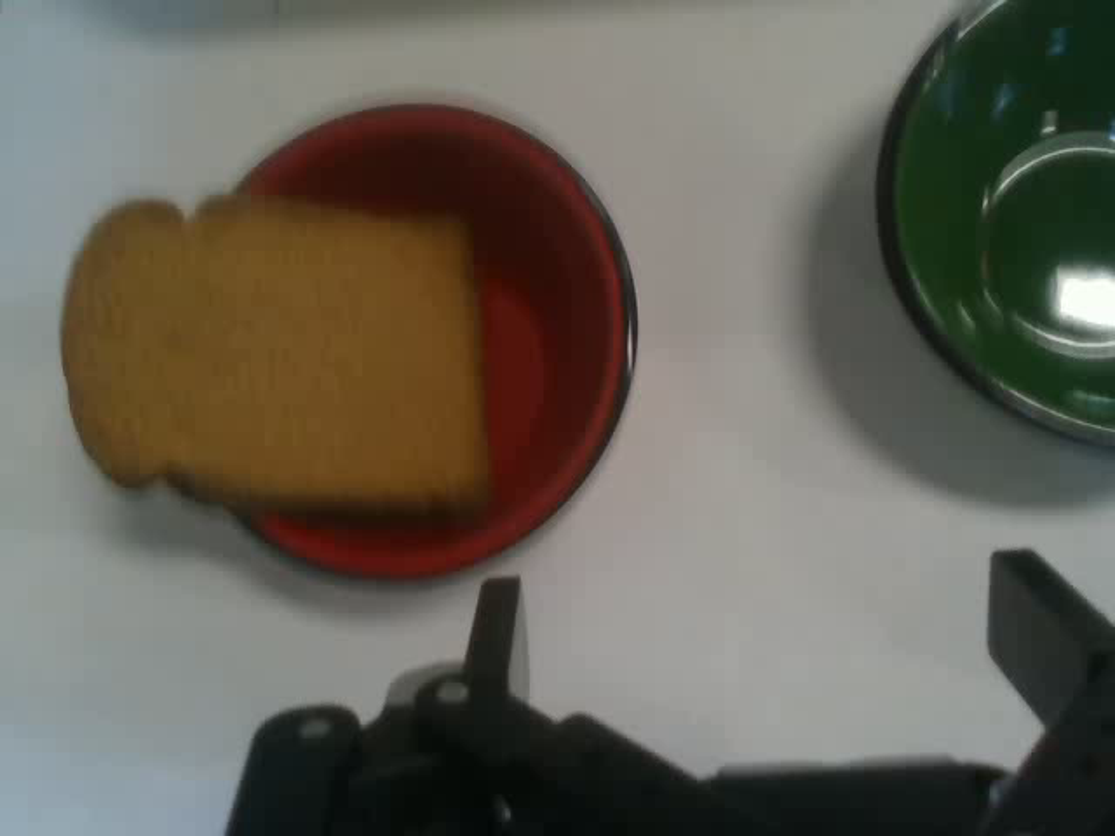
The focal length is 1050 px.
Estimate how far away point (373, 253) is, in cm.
36.3
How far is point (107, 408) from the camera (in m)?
0.346
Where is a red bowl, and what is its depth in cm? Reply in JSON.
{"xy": [551, 262], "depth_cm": 37.5}
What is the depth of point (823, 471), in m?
0.371
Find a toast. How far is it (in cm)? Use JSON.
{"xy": [269, 352], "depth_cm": 35.0}
